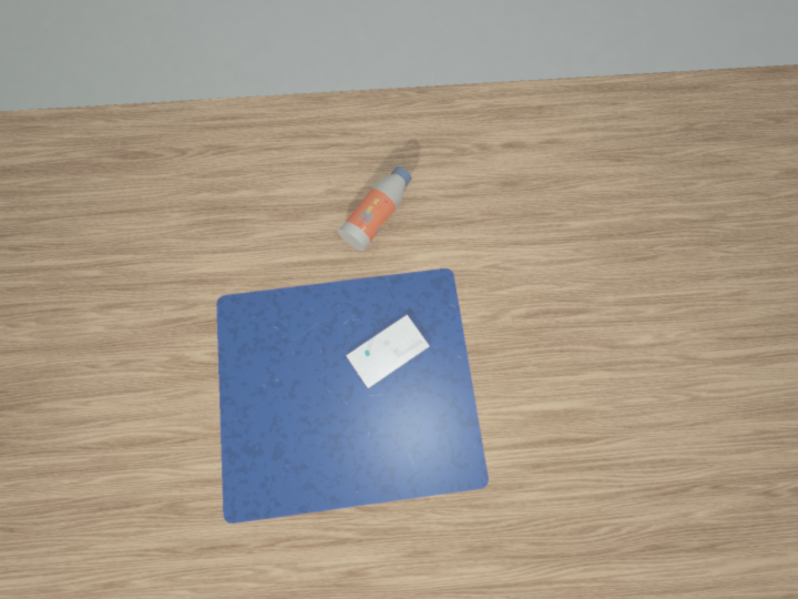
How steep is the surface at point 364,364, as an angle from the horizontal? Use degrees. 0
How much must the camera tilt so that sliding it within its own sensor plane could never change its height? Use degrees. 17
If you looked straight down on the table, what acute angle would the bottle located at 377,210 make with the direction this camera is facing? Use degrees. 34
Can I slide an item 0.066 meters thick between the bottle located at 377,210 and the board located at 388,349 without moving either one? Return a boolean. true
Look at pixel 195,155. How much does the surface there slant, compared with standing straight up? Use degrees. 90
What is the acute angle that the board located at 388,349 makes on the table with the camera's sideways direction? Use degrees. 35
